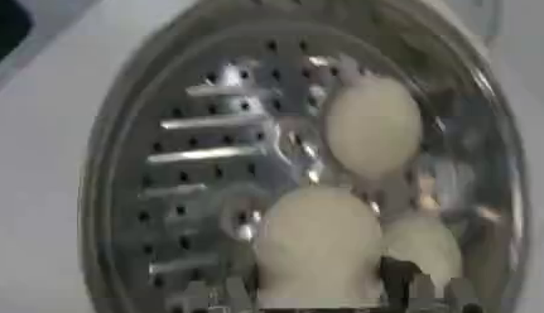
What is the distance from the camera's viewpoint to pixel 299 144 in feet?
1.042

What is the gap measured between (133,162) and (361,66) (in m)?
0.191

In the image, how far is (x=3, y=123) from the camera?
408 millimetres

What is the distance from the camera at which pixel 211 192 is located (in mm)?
298

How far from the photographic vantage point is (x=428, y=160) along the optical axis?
0.343 meters

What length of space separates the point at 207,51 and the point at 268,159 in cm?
9.0

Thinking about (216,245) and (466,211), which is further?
(466,211)

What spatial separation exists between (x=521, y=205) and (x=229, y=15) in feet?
0.799

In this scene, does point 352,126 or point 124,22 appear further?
point 124,22

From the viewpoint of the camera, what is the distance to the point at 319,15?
0.309 metres

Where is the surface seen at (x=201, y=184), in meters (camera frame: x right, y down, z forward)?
(-0.050, 0.020, 0.297)

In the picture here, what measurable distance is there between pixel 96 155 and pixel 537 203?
22.59 inches

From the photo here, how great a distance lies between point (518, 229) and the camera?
10.94 inches

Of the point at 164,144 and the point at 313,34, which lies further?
the point at 313,34

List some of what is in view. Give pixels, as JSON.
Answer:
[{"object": "steamed baozi", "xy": [318, 244]}]

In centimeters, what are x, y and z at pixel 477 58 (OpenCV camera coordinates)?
(14.3, -6.8, 27.7)

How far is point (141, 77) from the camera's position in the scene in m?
0.239

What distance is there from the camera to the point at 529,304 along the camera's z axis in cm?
48.7
